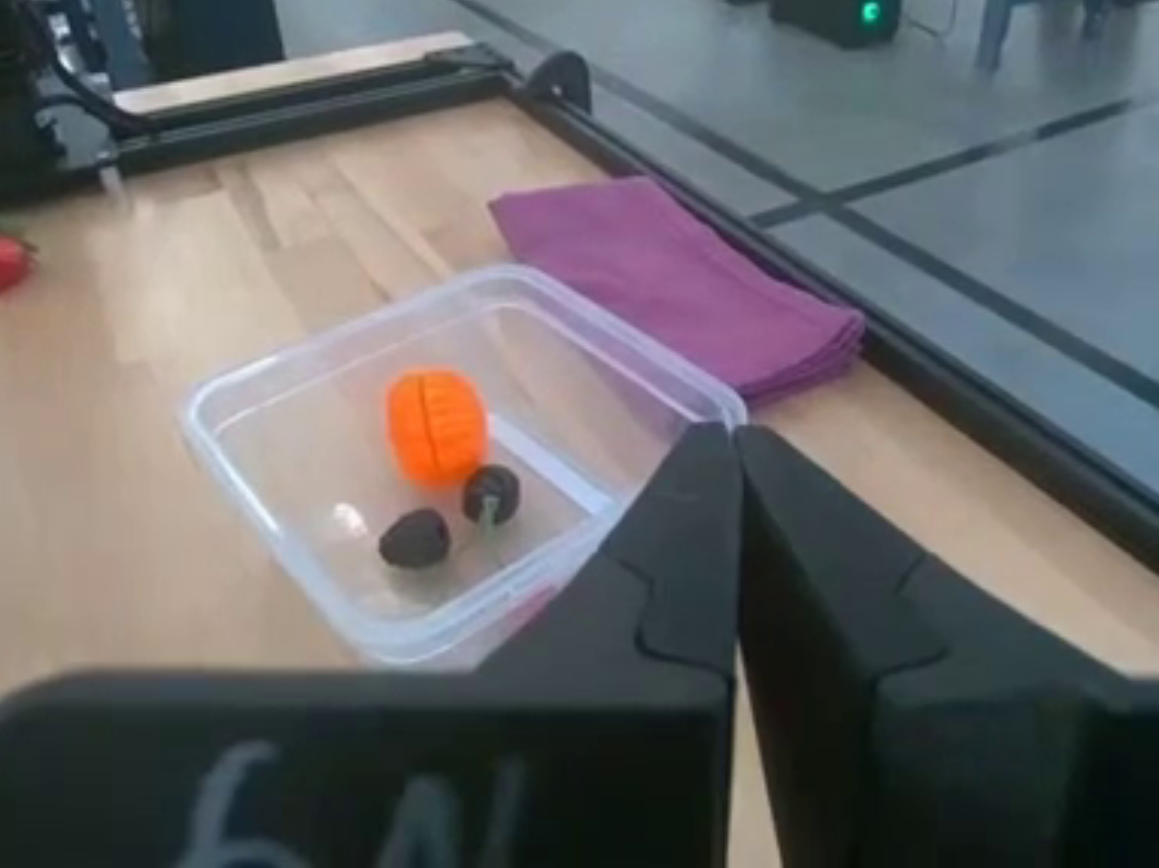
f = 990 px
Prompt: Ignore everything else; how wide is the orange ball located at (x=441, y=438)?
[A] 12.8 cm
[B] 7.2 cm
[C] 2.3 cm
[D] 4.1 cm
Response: [D] 4.1 cm

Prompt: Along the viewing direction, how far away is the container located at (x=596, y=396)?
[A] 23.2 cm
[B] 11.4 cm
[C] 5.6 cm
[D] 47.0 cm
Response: [D] 47.0 cm

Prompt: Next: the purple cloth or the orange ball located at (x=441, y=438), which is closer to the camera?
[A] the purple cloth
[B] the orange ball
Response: [B] the orange ball

